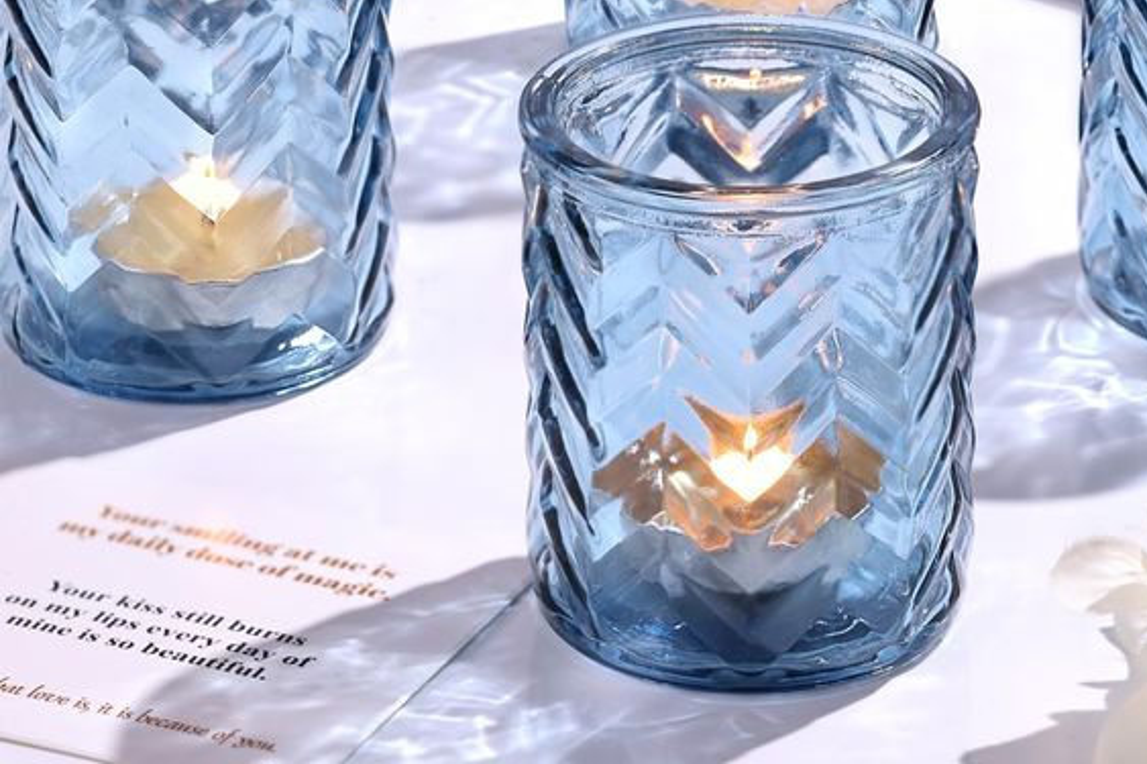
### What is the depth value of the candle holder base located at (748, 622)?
75.2 centimeters

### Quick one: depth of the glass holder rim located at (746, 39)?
79.0 centimeters

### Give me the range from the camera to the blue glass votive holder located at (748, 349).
74.4 centimeters

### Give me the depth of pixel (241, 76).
82.1 centimeters

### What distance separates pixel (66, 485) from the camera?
81.2 centimeters

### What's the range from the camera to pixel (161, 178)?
82.8 centimeters

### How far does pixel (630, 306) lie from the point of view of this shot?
74.7 centimeters

